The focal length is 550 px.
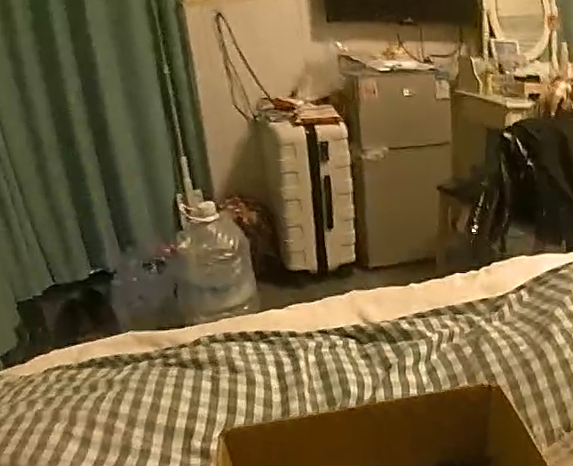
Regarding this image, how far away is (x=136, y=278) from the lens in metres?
1.967

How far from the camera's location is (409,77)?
2.059m

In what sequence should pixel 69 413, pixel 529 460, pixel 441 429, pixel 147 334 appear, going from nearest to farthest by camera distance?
pixel 529 460 < pixel 441 429 < pixel 69 413 < pixel 147 334

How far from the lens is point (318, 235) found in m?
2.129

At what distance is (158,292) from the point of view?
1.956 metres

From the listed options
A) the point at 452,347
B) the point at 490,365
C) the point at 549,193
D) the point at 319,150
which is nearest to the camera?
the point at 490,365

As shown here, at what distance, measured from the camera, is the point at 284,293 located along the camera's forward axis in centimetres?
210.5

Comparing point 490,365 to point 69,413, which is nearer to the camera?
point 69,413

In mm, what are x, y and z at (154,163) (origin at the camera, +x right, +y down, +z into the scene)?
(-562, -319, 2333)

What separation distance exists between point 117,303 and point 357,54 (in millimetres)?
1425

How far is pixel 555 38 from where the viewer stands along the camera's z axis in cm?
242.3

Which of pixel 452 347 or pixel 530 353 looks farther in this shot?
pixel 452 347

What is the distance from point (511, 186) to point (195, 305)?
1.097 metres

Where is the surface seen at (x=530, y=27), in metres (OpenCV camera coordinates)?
(1.178, -1.085, 2.388)

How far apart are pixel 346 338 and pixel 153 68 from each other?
74.07 inches

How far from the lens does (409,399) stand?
1.284ft

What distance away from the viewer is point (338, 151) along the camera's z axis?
2.015 metres

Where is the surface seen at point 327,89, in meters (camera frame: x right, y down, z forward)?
(0.180, -0.638, 2.349)

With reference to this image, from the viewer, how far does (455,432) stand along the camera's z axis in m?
0.398

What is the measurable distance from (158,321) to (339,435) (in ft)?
5.447

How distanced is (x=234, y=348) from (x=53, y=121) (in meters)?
1.911

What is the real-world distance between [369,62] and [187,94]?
74.8 cm
